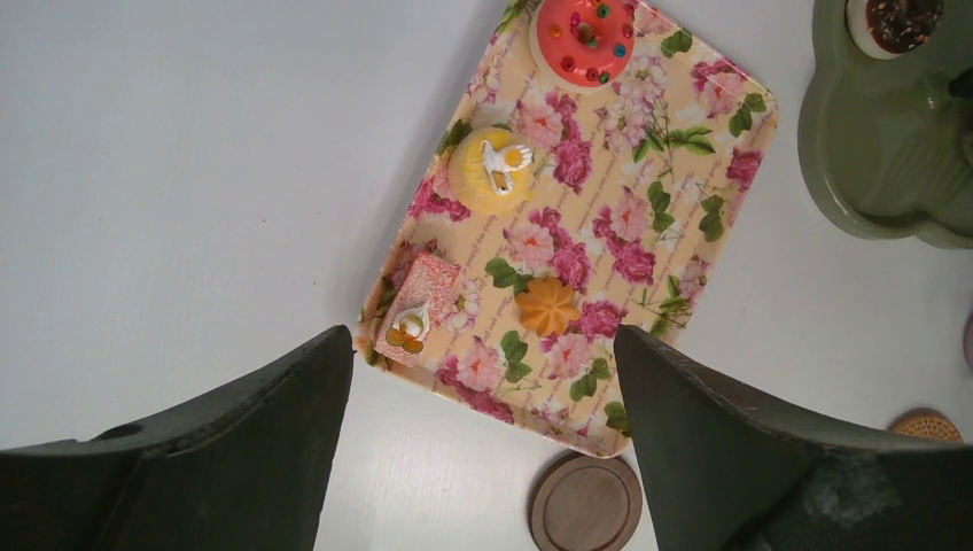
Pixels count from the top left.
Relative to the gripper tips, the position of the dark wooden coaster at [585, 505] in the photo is lower.
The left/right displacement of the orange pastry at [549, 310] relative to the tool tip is 4.2 centimetres right.
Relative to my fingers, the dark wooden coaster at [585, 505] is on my right.
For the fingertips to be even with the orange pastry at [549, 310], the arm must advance 11.2 centimetres.
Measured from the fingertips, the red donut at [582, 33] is 23.7 centimetres away.
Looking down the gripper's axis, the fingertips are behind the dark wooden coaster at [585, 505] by 1.9 centimetres.
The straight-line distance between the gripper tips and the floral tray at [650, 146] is 25.8 centimetres.
